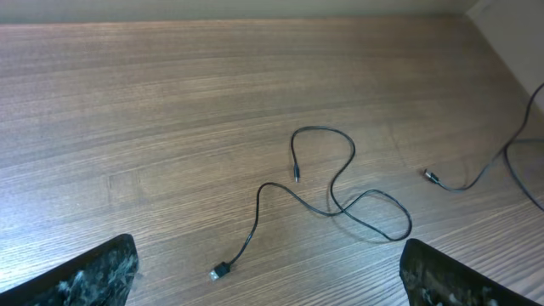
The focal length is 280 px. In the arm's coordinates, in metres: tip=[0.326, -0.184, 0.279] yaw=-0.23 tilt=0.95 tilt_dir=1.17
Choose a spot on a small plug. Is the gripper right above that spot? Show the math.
Small plug: pixel (222, 269)
Going straight down, the gripper lands at: (218, 281)
Gap right in the image ~ 0.003 m
Gap up in the image ~ 0.014 m
Image right, in the arm's axes = (cos(yaw), sin(yaw)) = (cos(-0.23), sin(-0.23)) = (0.974, -0.228)
Image up, in the arm's axes = (-sin(yaw), cos(yaw)) = (0.228, 0.974)
Move = gap right * image right + gap up * image up = 0.003 * (0.974, -0.228) + 0.014 * (0.228, 0.974) = (0.006, 0.013) m
Goal = tip + move = (0.326, -0.184) + (0.006, 0.013) = (0.332, -0.171) m
Distance to move = sqrt(0.006**2 + 0.013**2) = 0.014 m
Lined up (within 0.02 m)? 0.014 < 0.02, so yes
